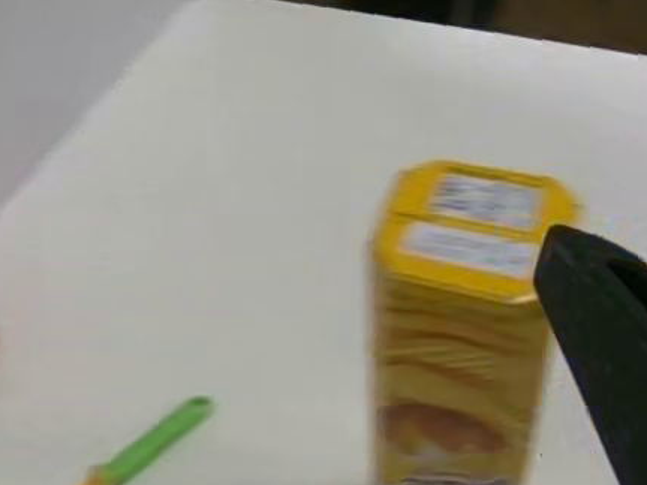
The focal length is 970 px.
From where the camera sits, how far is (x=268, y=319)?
1.882 ft

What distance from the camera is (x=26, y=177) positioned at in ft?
2.131

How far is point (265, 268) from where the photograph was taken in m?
0.601

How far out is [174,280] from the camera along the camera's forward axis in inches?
23.28

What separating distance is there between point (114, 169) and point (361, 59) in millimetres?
211

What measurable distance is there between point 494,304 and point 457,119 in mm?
411

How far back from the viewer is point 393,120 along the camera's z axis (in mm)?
703

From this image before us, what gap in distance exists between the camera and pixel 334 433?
525mm

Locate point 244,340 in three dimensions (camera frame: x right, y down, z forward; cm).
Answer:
(-4.7, 5.7, 56.2)

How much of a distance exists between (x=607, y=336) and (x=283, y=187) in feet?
1.777

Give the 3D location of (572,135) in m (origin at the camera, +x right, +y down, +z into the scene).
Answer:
(0.159, -0.070, 0.695)

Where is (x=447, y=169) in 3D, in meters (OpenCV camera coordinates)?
(0.040, -0.025, 0.348)

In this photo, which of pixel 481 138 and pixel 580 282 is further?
pixel 481 138

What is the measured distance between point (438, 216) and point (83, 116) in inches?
16.92

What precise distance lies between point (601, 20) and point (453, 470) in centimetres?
158.3

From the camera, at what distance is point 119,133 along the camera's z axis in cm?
68.2

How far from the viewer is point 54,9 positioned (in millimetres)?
638

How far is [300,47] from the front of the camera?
0.758 meters

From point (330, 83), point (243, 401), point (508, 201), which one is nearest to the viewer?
point (508, 201)

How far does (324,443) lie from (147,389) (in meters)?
0.101

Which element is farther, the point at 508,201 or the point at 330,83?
the point at 330,83

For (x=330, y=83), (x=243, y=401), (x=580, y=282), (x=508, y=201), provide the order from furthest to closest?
(x=330, y=83), (x=243, y=401), (x=508, y=201), (x=580, y=282)

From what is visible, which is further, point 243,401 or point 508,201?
point 243,401
